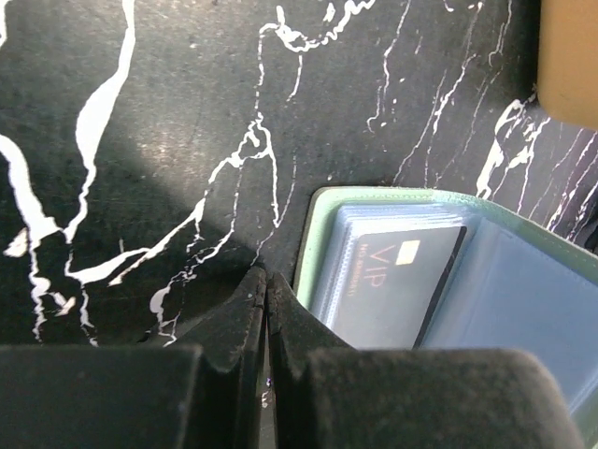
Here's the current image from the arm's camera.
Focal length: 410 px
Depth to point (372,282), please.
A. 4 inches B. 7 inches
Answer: B
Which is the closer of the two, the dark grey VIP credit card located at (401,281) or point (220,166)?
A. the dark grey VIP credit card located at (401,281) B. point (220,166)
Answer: B
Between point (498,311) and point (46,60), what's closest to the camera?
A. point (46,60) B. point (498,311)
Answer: A
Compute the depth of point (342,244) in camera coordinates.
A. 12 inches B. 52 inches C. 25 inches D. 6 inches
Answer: D
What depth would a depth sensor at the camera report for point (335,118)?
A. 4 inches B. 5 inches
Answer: B
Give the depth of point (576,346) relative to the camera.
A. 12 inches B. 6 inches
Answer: B
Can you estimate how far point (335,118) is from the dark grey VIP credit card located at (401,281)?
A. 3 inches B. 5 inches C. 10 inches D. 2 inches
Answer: A
